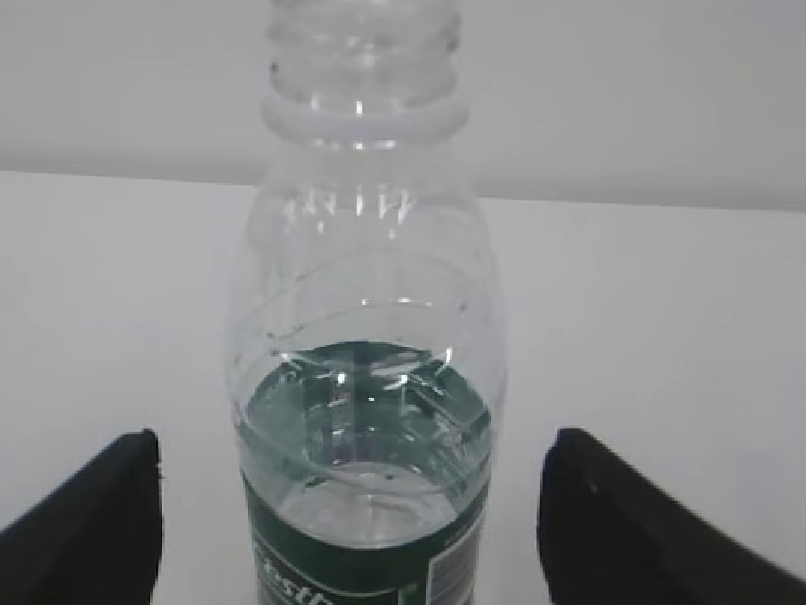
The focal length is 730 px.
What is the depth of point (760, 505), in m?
0.24
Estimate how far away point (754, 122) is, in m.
0.40
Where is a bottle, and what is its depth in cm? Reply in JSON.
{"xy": [368, 201], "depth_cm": 39.8}
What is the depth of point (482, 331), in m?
0.31
